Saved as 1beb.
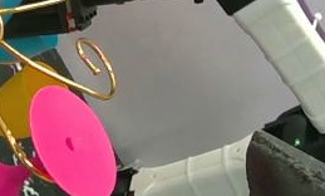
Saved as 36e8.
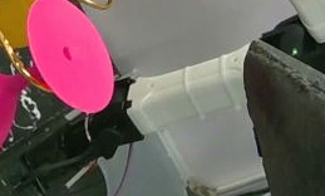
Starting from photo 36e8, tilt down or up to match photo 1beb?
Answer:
Up
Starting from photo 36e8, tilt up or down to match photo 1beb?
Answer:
Up
